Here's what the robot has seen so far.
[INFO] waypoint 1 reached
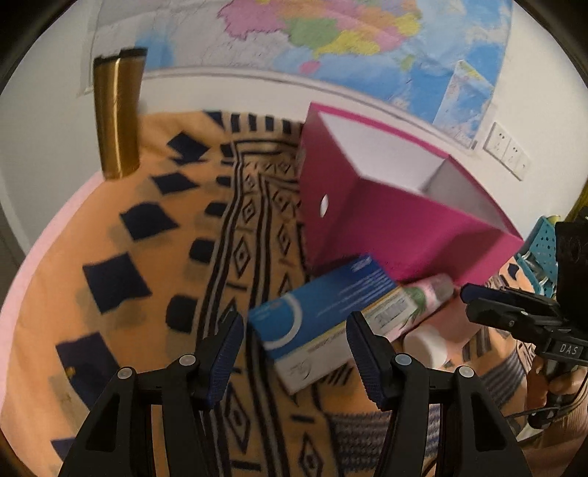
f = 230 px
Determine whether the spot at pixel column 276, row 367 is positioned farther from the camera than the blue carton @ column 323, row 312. no
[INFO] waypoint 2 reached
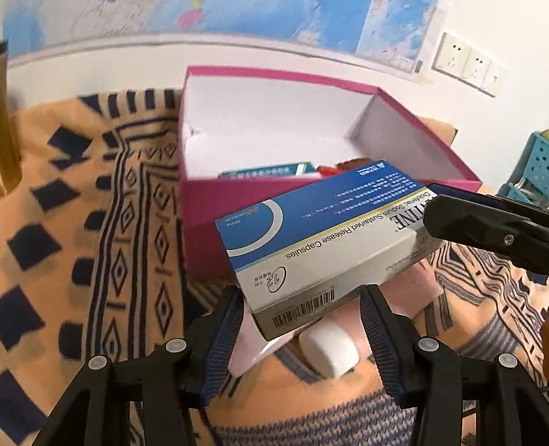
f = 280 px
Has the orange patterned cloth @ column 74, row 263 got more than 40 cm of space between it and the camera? no
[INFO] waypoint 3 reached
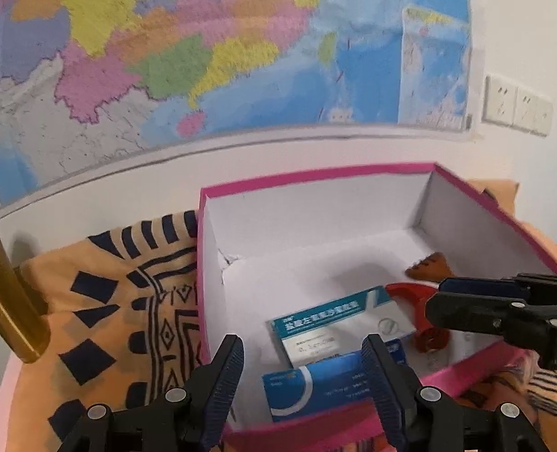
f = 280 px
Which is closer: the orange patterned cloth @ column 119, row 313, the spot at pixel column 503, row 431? the spot at pixel column 503, row 431
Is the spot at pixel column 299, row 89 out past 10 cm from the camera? yes
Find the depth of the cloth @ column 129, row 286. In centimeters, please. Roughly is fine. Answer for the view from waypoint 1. 15 cm
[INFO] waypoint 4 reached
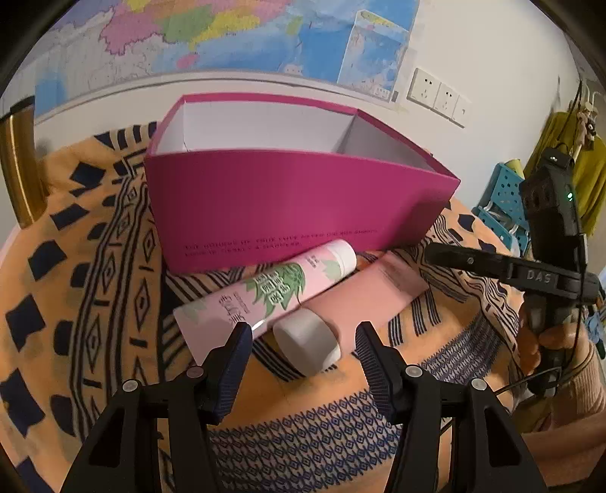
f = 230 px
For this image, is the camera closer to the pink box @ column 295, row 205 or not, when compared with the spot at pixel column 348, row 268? yes
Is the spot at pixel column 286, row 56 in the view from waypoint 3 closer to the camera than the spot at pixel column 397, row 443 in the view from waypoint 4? no
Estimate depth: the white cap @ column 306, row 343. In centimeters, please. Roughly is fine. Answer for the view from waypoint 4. 13 cm
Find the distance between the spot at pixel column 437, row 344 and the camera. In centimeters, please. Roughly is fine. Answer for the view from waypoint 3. 21 cm
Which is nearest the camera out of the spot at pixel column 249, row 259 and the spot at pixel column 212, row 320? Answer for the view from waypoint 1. the spot at pixel column 212, row 320
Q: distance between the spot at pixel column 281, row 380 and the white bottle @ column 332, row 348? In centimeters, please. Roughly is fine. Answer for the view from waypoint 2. 5 cm
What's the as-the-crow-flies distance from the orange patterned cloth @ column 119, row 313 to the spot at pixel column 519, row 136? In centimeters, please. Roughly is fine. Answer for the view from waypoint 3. 73 cm
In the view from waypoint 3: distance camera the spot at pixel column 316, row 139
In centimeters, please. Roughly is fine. 35 cm
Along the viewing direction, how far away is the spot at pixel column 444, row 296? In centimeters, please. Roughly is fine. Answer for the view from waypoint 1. 19 cm
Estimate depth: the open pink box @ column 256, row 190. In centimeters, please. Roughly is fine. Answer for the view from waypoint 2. 17 cm
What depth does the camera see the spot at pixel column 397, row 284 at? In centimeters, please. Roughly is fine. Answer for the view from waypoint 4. 19 cm
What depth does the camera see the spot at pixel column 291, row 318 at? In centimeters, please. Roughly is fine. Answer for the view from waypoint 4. 14 cm
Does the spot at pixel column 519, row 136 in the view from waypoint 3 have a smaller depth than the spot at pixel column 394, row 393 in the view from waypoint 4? no
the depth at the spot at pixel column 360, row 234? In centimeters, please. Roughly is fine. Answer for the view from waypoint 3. 36 cm
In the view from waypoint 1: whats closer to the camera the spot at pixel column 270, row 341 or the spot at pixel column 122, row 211 the spot at pixel column 270, row 341
